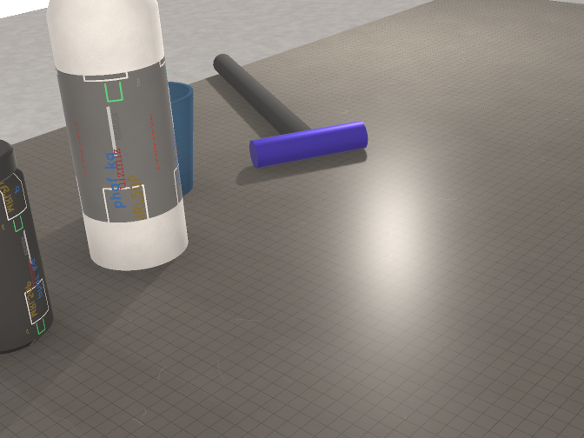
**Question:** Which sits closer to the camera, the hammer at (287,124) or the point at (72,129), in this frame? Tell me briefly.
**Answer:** the point at (72,129)

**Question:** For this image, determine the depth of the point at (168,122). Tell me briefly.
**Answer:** 62.9cm from the camera.

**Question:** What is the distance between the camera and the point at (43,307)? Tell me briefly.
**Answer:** 56.7cm from the camera.

